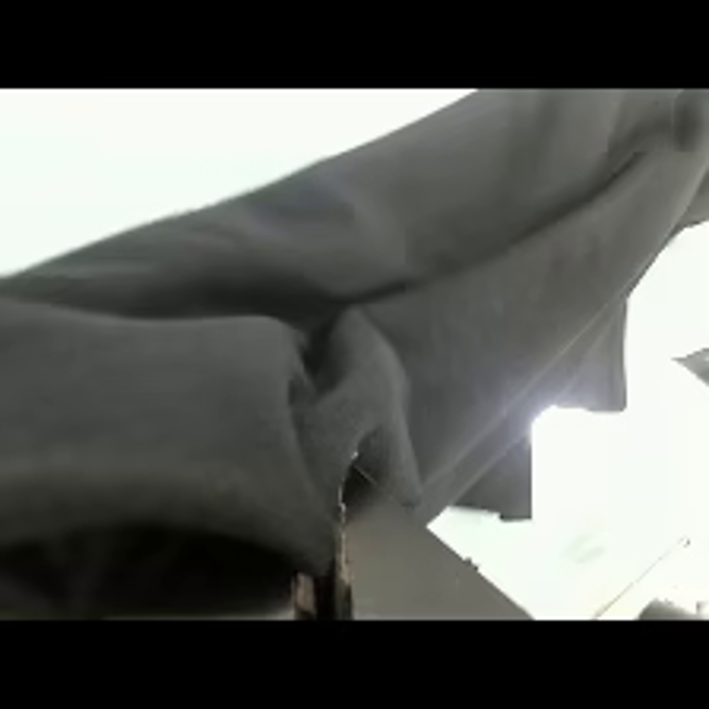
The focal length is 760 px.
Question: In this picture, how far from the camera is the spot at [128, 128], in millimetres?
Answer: 213 millimetres

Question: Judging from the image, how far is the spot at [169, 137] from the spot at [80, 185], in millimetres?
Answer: 32 millimetres

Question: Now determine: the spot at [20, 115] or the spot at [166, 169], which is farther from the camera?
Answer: The spot at [166, 169]

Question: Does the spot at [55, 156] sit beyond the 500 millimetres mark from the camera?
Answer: No

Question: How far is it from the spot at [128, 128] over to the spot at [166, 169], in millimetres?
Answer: 16 millimetres

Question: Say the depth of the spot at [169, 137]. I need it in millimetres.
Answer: 223 millimetres

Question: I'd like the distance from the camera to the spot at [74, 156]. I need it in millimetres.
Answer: 202 millimetres

